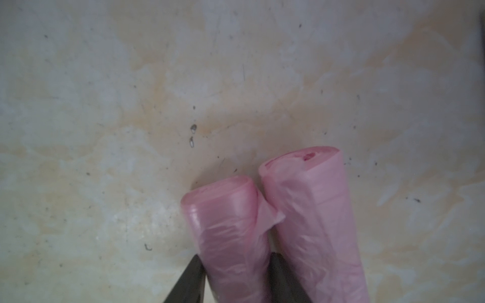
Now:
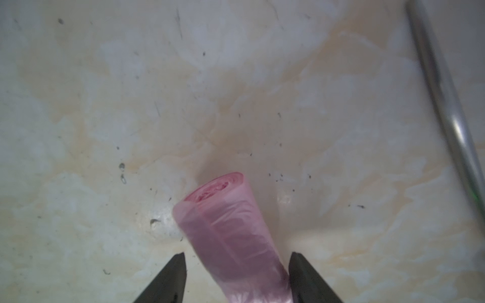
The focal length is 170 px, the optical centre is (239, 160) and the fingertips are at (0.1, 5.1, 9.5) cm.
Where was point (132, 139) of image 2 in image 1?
[211, 100]
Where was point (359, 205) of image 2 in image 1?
[416, 198]
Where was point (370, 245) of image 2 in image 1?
[419, 242]
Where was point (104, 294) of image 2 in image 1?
[139, 274]
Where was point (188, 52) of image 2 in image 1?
[286, 21]
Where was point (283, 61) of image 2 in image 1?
[370, 46]
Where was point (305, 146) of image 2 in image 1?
[376, 132]
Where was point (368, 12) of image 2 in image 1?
[450, 13]
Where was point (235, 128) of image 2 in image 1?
[315, 104]
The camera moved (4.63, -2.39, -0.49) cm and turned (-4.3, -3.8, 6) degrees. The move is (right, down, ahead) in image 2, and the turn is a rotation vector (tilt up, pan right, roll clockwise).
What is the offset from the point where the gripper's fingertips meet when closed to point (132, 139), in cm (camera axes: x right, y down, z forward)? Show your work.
Match in image 1: (211, 100)
Lens distortion: small
Corrected for the turn = (211, 100) rotated by (4.3, 3.8, -6) degrees = (215, 89)
Shift in x = 215 - 132 = 83 px
Pixels from centre = 215 - 239 = -24 px
Depth = (focal length × move right - pixels from centre × move ahead) / shift = (170 × 4.63 - (-24) × (-0.49)) / 83 = (787.1 - 11.76) / 83 = 775.34 / 83 = 9.3 cm
Right of the camera = (x - centre x) × depth / focal length = (132 - 239) × 9.3 / 170 = -5.9 cm
Down from the camera = (y - centre y) × depth / focal length = (139 - 160) × 9.3 / 170 = -1.1 cm
Offset = (right, down, depth) - fingertips = (-5.9, -1.1, 9.3) - (0.1, 5.1, 9.5) = (-6.0, -6.2, -0.2) cm
Between the fingers? no
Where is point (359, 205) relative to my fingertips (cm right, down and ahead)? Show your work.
Match in image 1: (416, 198)
Lens distortion: small
Corrected for the turn = (416, 198) rotated by (4.3, 3.8, -6) degrees = (442, 167)
Shift in x = 442 - 359 = 83 px
Pixels from centre = 442 - 239 = 203 px
Depth = (focal length × move right - pixels from centre × move ahead) / shift = (170 × 4.63 - 203 × (-0.49)) / 83 = (787.1 - (-99.47)) / 83 = 886.57 / 83 = 10.7 cm
Right of the camera ≈ 7.6 cm
Down from the camera ≈ 2.6 cm
Offset = (right, down, depth) - fingertips = (7.6, 2.6, 10.7) - (0.1, 5.1, 9.5) = (7.5, -2.5, 1.2) cm
Between the fingers? no
